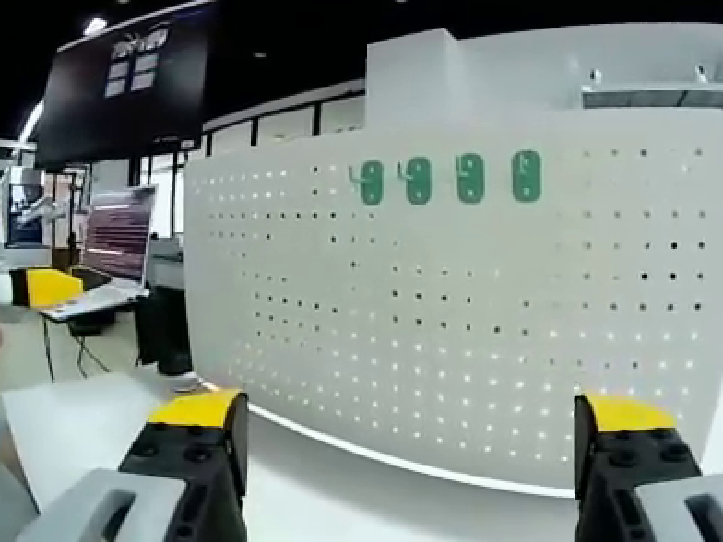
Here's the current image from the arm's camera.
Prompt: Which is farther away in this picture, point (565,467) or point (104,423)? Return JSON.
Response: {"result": "point (104,423)"}

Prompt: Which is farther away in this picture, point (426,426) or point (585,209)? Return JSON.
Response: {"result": "point (426,426)"}

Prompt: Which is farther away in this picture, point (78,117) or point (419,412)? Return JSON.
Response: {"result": "point (78,117)"}

